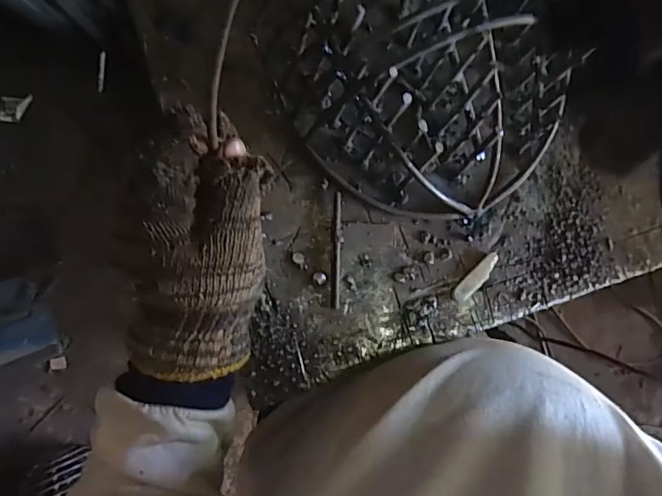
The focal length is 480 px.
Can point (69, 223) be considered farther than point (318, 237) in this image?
Yes

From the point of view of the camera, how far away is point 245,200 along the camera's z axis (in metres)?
0.268

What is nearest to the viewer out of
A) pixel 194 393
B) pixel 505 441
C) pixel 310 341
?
pixel 505 441

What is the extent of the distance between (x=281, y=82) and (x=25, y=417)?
120.9 cm

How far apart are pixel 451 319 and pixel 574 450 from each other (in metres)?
0.143

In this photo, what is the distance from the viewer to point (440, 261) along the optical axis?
14.52 inches

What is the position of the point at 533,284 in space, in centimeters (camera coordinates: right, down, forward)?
(16.0, 2.9, 37.7)

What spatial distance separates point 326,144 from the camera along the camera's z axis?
365 millimetres

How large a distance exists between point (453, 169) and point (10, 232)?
123.3 centimetres

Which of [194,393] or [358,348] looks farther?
[358,348]

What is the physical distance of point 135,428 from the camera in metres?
0.270

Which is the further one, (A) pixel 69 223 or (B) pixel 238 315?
(A) pixel 69 223

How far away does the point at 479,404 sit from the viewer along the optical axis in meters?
0.260

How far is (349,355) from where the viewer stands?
0.352m

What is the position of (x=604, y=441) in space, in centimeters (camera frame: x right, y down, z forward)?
(14.0, 9.9, 24.3)

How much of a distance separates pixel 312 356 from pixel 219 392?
0.235 feet

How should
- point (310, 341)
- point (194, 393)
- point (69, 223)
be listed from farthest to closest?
point (69, 223) → point (310, 341) → point (194, 393)

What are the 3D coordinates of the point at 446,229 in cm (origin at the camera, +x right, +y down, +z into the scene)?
(9.1, -1.5, 37.3)

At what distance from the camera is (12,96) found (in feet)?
4.158

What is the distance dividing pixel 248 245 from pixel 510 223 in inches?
8.70

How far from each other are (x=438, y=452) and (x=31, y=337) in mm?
1140

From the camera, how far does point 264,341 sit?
0.342 meters

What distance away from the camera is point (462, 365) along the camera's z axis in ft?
0.971
